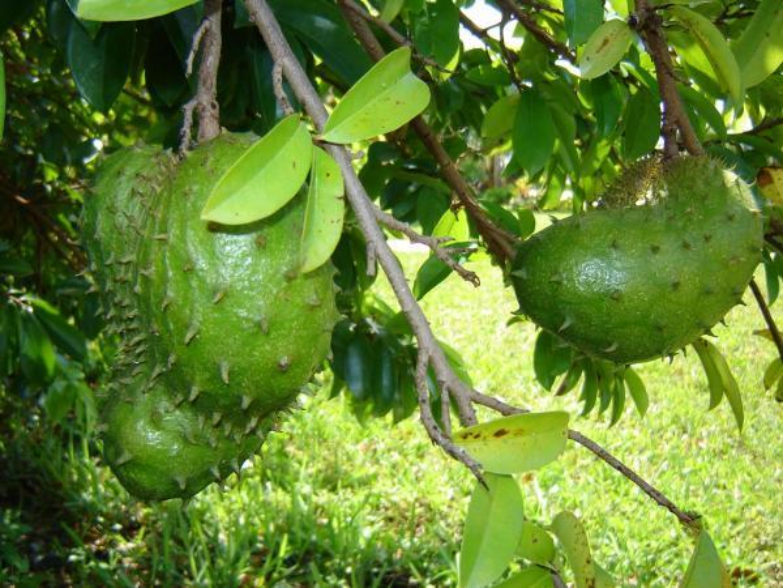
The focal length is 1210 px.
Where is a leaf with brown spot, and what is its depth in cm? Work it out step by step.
Pixel: (516, 442)
Edge pixels: (460, 446), (567, 434)
Span in the image = √((567 - 460)² + (446 - 434)²) = 108 px
Physical span ≈ 7.1 cm
Depth = focal length × physical span / span in the image = 1210 × 7.1 / 108 = 79.5 cm
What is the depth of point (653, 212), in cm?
105.8
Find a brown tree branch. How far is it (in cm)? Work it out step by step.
Pixel: (429, 243)
Edge pixels: (373, 207), (480, 281)
Span in the image = √((480 - 373)² + (281 - 207)²) = 130 px
Physical span ≈ 8.8 cm
Depth = focal length × physical span / span in the image = 1210 × 8.8 / 130 = 81.9 cm
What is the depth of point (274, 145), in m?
0.786
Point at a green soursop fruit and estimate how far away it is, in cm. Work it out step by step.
Pixel: (196, 318)
Edge pixels: (191, 153), (204, 485)
Span in the image = √((204 - 191)² + (485 - 153)²) = 332 px
Physical span ≈ 24.5 cm
Depth = focal length × physical span / span in the image = 1210 × 24.5 / 332 = 89.3 cm
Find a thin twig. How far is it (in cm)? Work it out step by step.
Pixel: (599, 454)
Edge pixels: (474, 391), (693, 516)
Span in the image = √((693 - 474)² + (516 - 391)²) = 252 px
Physical span ≈ 17.0 cm
Depth = focal length × physical span / span in the image = 1210 × 17.0 / 252 = 81.6 cm
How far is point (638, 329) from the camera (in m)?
1.037
